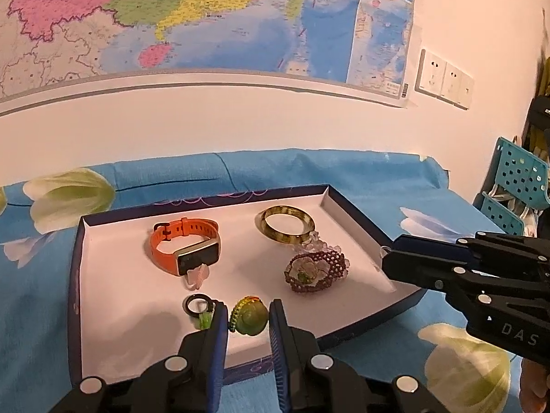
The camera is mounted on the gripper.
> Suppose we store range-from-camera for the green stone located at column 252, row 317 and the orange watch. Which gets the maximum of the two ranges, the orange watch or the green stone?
The orange watch.
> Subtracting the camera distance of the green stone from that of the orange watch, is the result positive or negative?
Positive.
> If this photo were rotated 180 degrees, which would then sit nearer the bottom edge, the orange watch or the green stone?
The orange watch.
